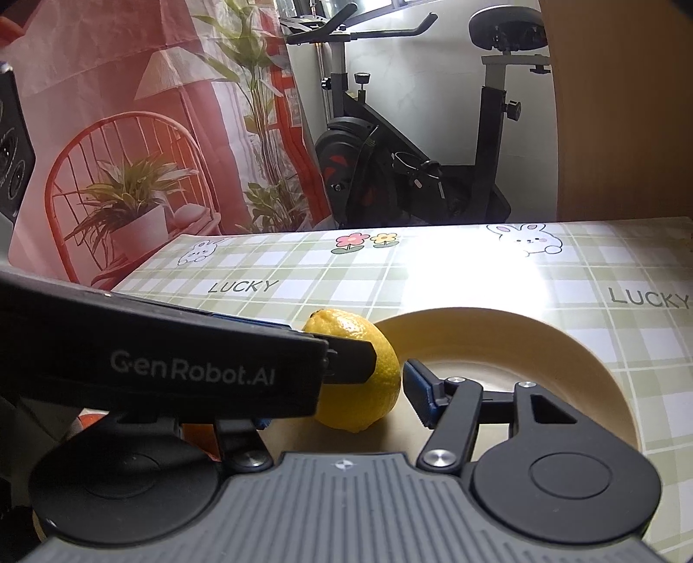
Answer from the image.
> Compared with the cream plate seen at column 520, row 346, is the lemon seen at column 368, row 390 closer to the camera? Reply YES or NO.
YES
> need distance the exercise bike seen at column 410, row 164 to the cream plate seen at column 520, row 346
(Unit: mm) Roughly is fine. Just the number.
695
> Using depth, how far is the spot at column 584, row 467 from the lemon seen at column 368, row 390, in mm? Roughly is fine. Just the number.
95
